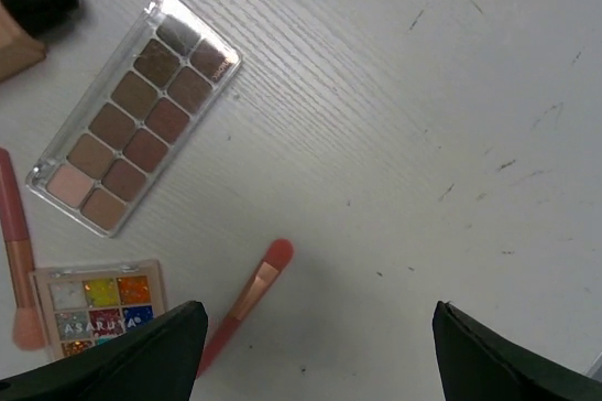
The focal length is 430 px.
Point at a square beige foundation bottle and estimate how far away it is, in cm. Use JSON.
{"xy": [18, 17], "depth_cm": 20.0}
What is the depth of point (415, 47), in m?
0.255
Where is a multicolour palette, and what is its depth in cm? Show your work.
Position in the image: (88, 306)
Opposite edges: (40, 316), (163, 288)
Apparent size = sqrt((163 - 40)^2 + (316 - 288)^2) = 126 px
True size: about 7.3 cm
Distance = focal length * true size / apparent size = 430 * 7.3 / 126 = 24.9 cm
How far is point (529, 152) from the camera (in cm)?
28.5
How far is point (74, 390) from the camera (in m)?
0.076
